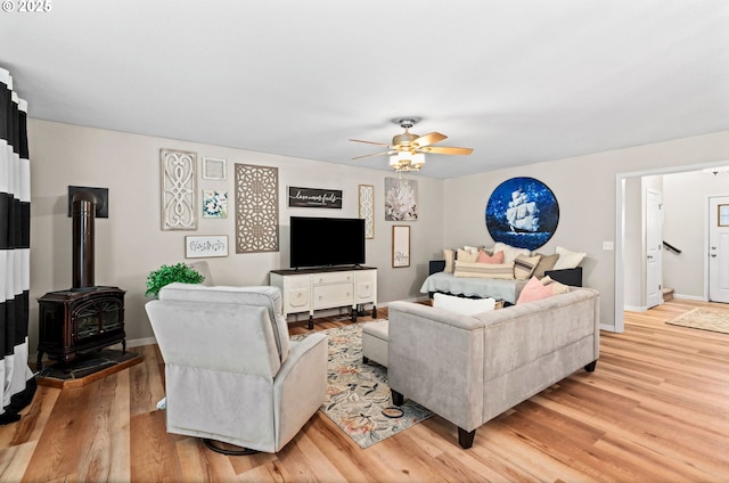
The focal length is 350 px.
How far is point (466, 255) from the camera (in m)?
6.012
